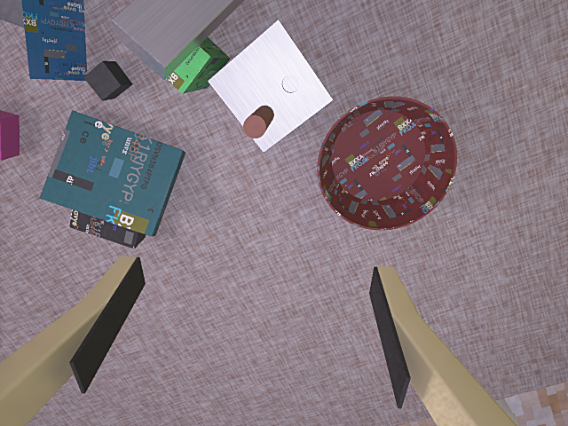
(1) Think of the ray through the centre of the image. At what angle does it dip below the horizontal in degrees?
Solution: 68
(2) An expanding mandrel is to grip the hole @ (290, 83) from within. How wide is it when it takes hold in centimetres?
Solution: 1.3
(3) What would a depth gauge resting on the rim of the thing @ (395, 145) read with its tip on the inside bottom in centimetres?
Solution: 3.9
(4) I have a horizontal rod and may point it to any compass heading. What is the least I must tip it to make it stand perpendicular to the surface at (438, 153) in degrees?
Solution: 21
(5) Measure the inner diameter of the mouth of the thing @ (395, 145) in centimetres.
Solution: 11.6
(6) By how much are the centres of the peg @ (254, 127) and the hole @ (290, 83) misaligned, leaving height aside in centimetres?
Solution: 3.0
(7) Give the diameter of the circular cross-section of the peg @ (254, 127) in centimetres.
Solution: 1.4
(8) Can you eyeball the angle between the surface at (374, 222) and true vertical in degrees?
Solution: 14
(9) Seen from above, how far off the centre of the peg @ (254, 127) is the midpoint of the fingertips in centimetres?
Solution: 3.1
